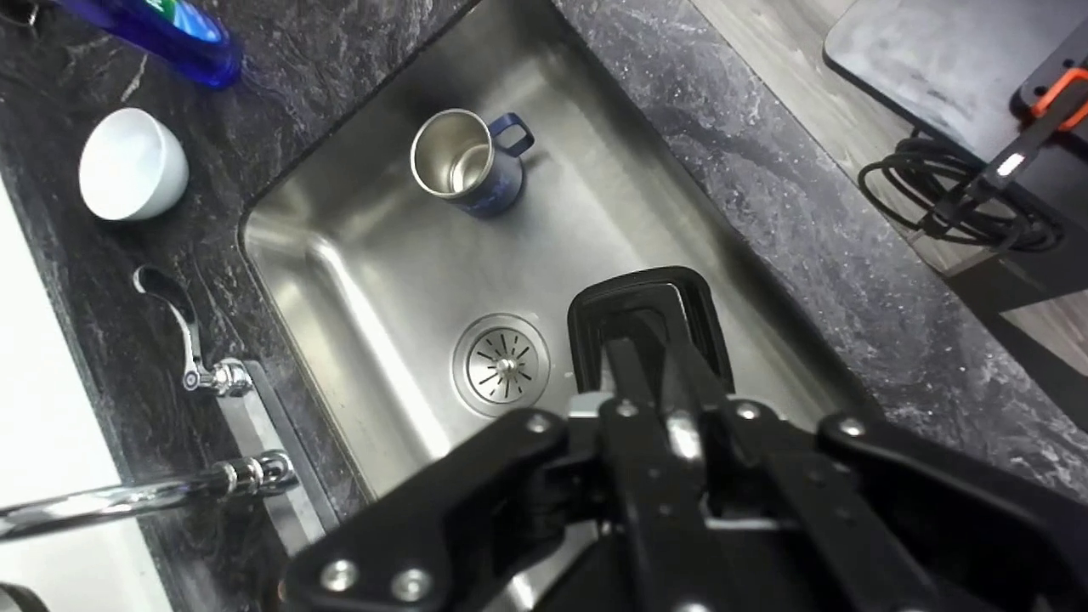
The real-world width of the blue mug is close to 5 in.
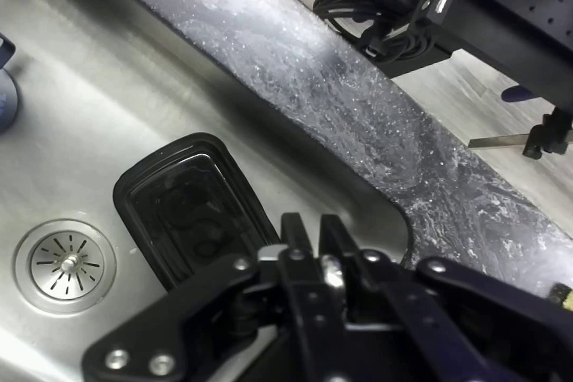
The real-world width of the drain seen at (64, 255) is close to 5 in.
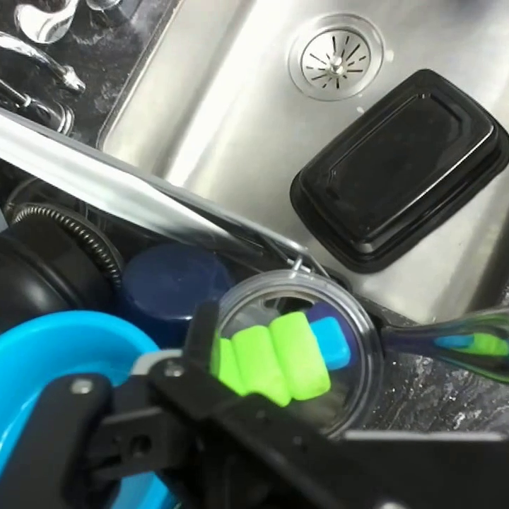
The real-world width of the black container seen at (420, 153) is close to 6 in.
